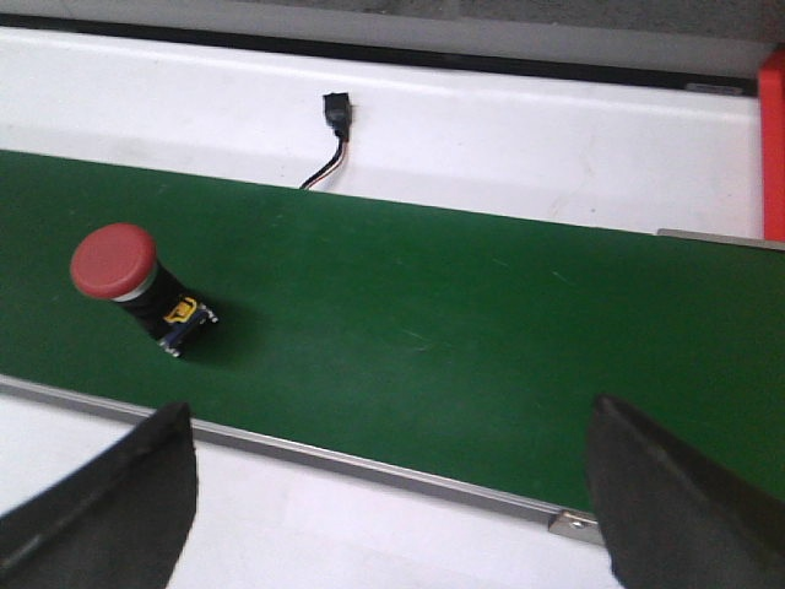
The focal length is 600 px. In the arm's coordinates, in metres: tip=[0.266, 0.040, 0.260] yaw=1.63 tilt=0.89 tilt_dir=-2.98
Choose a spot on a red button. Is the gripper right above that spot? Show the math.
Red button: pixel (113, 263)
Going straight down, the gripper lands at: (463, 567)
Offset right in the image ≈ -0.134 m
Offset up in the image ≈ 0.108 m
Image right, in the arm's axes = (cos(yaw), sin(yaw)) = (cos(1.63), sin(1.63)) = (-0.059, 0.998)
Image up, in the arm's axes = (-sin(yaw), cos(yaw)) = (-0.998, -0.059)
Move = offset right × image right + offset up × image up = -0.134 × (-0.059, 0.998) + 0.108 × (-0.998, -0.059) = (-0.100, -0.140) m
Goal = tip + move = (0.266, 0.040) + (-0.100, -0.140) = (0.166, -0.100) m
Length of the move = √((-0.100)² + (-0.140)²) = 0.172 m
Lined up (within 0.02 m)? 0.172 ≥ 0.02, so no
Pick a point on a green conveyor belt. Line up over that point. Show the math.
Green conveyor belt: pixel (432, 340)
Going straight down, the gripper lands at: (463, 567)
Offset right in the image ≈ -0.005 m
Offset up in the image ≈ 0.099 m
Image right, in the arm's axes = (cos(yaw), sin(yaw)) = (cos(1.63), sin(1.63)) = (-0.059, 0.998)
Image up, in the arm's axes = (-sin(yaw), cos(yaw)) = (-0.998, -0.059)
Move = offset right × image right + offset up × image up = -0.005 × (-0.059, 0.998) + 0.099 × (-0.998, -0.059) = (-0.099, -0.011) m
Goal = tip + move = (0.266, 0.040) + (-0.099, -0.011) = (0.167, 0.029) m
Length of the move = √((-0.099)² + (-0.011)²) = 0.100 m
Already lined up (within 0.02 m)? 0.100 ≥ 0.02, so no
